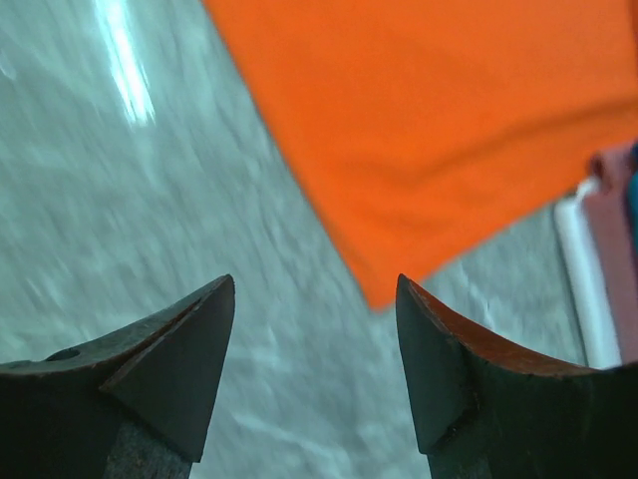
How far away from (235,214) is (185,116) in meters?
0.063

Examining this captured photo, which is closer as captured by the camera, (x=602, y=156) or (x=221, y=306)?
(x=221, y=306)

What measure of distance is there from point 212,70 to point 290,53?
0.150ft

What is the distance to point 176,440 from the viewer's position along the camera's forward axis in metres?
0.095

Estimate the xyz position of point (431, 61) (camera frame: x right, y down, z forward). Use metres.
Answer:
(0.063, -0.107, 0.236)

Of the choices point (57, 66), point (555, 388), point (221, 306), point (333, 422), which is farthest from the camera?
point (333, 422)

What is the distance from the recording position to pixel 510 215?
25.4 cm

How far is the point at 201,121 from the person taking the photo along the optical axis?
226 mm

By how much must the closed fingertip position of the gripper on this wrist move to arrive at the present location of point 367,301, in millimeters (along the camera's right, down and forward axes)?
(31, 23, 104)

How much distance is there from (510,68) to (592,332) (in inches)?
7.20

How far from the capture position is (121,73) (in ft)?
0.712

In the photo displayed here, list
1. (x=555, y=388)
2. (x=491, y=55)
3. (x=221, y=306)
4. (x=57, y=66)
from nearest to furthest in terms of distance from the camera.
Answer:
(x=555, y=388)
(x=221, y=306)
(x=57, y=66)
(x=491, y=55)

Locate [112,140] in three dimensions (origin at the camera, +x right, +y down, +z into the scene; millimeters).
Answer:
(-122, -55, 221)

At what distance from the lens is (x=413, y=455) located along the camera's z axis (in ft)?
0.900

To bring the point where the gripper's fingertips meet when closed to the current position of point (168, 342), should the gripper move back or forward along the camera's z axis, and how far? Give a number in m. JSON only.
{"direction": "back", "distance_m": 0.059}

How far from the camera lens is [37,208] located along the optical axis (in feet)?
0.724

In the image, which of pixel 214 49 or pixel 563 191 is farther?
pixel 563 191

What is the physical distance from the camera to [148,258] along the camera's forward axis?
232 mm

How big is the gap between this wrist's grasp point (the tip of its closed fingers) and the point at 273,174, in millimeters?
106

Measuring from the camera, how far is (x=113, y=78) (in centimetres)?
21.7

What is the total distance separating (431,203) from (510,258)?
7.0 centimetres

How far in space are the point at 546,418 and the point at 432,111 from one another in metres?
0.218

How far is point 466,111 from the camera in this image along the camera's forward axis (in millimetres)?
243

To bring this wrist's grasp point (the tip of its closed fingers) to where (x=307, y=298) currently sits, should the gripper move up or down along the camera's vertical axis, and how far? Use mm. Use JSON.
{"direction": "down", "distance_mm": 20}

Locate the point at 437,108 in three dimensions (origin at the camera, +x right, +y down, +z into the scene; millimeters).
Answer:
(68, -79, 240)

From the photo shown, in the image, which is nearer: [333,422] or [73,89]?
[73,89]

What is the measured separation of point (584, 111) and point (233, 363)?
0.909 ft
